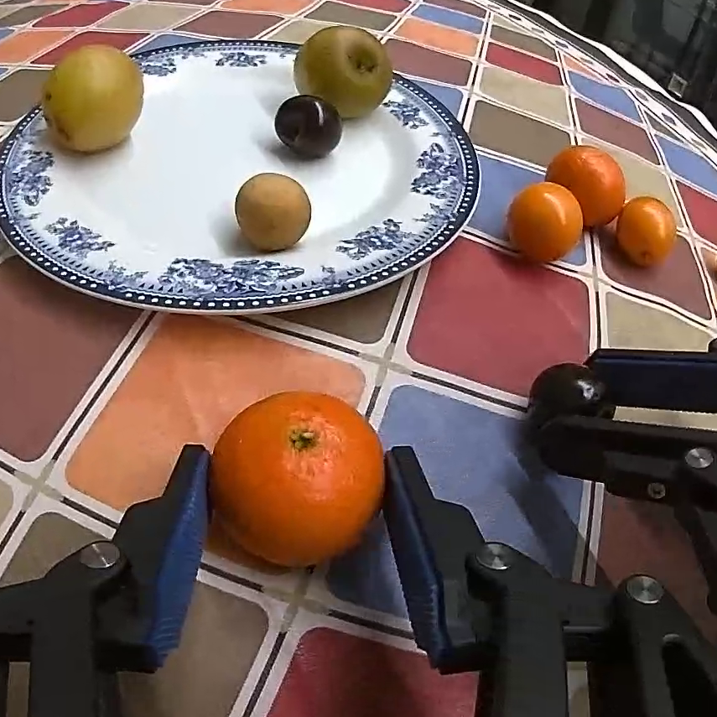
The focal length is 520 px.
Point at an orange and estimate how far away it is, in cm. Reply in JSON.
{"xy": [295, 469], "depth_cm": 10.0}
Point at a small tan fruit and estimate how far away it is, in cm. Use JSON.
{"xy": [272, 207], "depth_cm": 16.6}
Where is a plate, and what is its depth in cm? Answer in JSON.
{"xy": [132, 222], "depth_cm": 18.4}
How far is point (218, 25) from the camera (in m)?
0.338
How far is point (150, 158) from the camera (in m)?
0.212
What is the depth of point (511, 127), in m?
0.269
